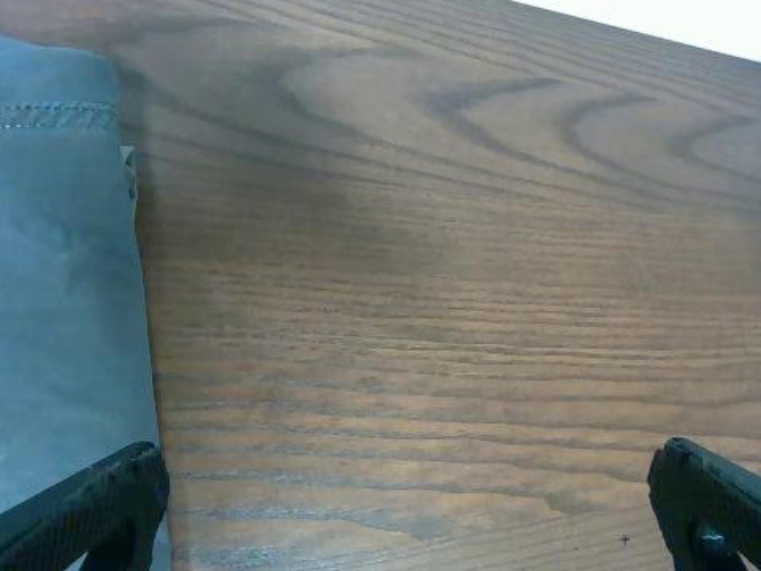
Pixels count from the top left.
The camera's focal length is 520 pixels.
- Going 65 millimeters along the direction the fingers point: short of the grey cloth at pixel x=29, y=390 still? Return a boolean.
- True
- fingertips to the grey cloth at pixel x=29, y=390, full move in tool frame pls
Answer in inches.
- Left: 5.6 inches, down: 1.9 inches, forward: 3.3 inches.
